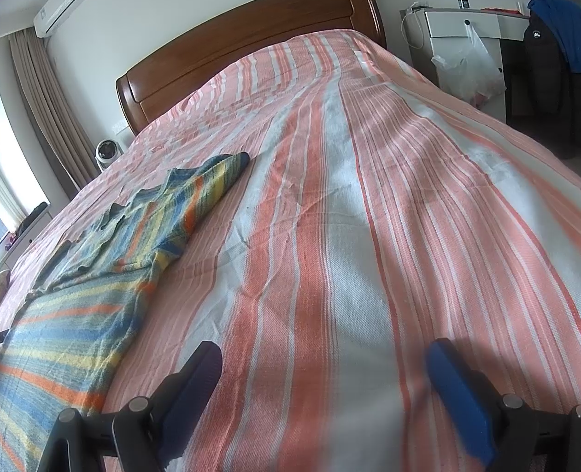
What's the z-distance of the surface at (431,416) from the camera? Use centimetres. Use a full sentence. The z-distance from the camera to the surface at (431,416) is 7.4 centimetres.
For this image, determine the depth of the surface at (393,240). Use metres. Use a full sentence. Relative to the camera, the surface at (393,240) sits at a depth of 0.144 metres.
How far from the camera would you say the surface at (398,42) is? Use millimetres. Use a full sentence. The surface at (398,42) sits 1395 millimetres from the camera.
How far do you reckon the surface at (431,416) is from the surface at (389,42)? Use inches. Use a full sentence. Between the surface at (431,416) and the surface at (389,42), the distance is 76.2 inches.
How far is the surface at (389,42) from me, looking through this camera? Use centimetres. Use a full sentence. Along the camera's viewing axis, the surface at (389,42) is 140.3 centimetres out.
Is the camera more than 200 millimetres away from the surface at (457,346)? No
